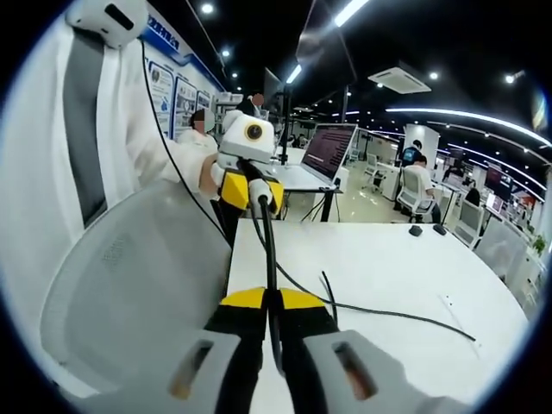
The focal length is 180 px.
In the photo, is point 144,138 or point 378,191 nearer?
point 144,138

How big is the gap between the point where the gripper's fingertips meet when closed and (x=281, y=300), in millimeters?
29

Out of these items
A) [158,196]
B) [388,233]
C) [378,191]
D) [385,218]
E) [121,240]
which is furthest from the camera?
[378,191]

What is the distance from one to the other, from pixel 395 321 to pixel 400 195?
8.446ft

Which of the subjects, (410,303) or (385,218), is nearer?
(410,303)

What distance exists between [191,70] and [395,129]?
20.445ft

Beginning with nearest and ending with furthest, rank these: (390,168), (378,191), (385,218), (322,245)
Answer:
(322,245)
(385,218)
(390,168)
(378,191)

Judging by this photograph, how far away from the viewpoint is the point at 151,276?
0.208 m

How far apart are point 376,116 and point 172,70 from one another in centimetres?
605.2

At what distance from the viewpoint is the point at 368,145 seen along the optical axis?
17.922 feet

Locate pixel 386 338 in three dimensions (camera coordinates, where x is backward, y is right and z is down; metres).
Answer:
(-0.241, 0.224, 0.261)

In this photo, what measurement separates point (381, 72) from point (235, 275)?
3.701 meters

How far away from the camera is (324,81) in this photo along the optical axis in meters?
0.563

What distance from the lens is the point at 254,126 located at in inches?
9.50

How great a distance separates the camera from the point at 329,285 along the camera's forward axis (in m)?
0.392

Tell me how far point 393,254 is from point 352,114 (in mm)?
6189

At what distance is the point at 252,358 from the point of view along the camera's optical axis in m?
0.048

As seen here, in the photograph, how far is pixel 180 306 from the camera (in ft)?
0.786

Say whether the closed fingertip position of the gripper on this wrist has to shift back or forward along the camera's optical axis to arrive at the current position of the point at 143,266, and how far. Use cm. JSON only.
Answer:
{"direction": "forward", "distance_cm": 7.5}

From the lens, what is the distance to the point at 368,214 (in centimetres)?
290.6

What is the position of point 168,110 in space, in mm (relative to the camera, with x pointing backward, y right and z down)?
(-1934, -1474, -1350)

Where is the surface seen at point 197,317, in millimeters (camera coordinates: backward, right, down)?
(-261, -138, 196)

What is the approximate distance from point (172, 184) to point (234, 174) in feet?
0.669

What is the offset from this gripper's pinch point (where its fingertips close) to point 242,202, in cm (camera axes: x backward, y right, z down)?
(-3.2, -3.2, -6.7)

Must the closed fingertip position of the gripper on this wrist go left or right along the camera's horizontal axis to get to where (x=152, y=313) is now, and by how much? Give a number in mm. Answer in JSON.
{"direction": "left", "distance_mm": 173}

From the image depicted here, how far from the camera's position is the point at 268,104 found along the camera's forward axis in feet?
4.572

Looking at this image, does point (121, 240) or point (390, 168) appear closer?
point (121, 240)
